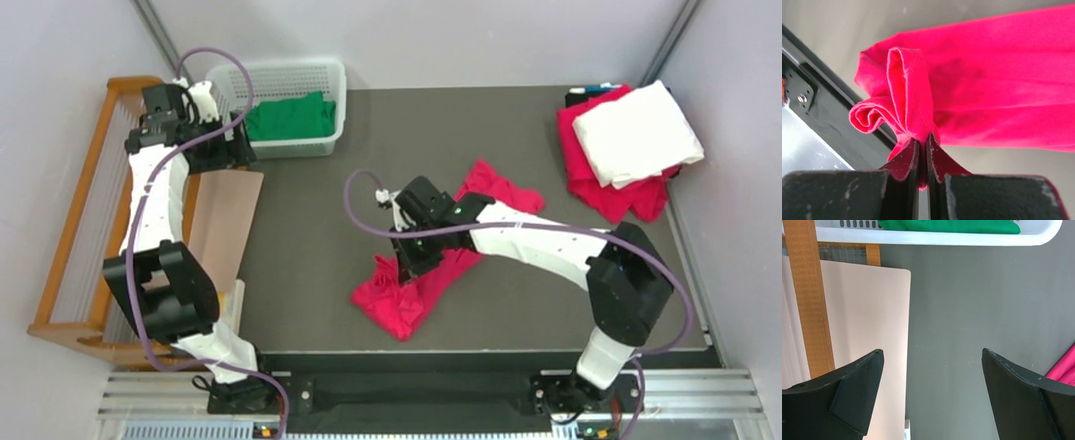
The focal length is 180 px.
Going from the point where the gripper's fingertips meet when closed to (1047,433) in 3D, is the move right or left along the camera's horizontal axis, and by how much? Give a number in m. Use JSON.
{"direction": "right", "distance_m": 0.043}

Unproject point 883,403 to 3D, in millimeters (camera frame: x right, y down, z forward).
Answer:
(-81, 124, 300)

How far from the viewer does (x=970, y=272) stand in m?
0.33

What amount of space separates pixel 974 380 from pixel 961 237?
0.892 ft

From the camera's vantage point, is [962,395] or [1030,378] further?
[962,395]

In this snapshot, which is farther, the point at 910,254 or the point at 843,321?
the point at 910,254

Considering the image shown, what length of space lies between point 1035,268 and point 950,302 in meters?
0.19

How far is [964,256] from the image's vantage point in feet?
1.05

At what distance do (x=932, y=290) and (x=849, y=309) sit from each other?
0.465 feet

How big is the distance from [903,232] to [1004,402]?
19.8cm

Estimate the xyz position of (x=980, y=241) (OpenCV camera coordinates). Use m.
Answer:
(0.060, -0.108, 0.218)

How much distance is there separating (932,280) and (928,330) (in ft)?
0.29

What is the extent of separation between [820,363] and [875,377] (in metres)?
0.07

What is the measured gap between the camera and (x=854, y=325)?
27.1 cm

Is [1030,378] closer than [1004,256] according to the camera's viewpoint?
Yes

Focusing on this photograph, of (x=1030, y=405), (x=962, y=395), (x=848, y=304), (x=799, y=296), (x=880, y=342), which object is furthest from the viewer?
(x=962, y=395)

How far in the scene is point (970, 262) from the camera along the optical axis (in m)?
0.33

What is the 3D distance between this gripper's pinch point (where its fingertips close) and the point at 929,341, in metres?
0.19

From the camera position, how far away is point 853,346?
0.28 metres

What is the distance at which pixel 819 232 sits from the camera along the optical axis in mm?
186

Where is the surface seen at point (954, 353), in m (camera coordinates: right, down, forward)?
(0.046, 0.046, 0.351)

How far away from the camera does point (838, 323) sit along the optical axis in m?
0.26

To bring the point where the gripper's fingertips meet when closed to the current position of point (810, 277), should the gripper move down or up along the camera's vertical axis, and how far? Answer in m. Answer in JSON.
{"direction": "up", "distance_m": 0.063}

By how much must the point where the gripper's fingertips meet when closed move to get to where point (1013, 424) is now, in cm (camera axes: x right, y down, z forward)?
(4.1, 2.9, -5.9)

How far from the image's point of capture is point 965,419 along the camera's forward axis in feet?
1.26

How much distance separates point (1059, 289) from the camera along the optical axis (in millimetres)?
371

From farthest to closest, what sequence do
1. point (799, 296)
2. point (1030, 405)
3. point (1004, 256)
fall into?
1. point (1004, 256)
2. point (799, 296)
3. point (1030, 405)
